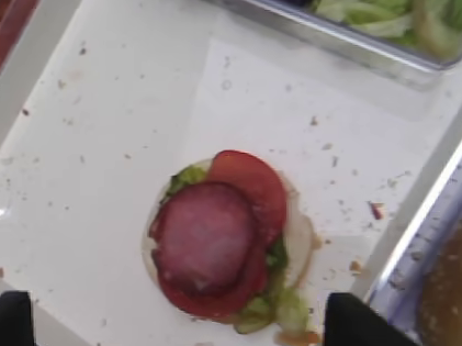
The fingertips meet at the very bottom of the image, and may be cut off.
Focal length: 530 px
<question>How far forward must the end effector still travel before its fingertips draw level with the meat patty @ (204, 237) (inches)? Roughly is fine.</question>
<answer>6in more.</answer>
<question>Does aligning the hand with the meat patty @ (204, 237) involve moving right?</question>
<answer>yes</answer>
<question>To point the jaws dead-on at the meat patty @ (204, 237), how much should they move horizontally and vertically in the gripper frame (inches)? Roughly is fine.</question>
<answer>It's 1in right and 2in down in the gripper's frame.</answer>
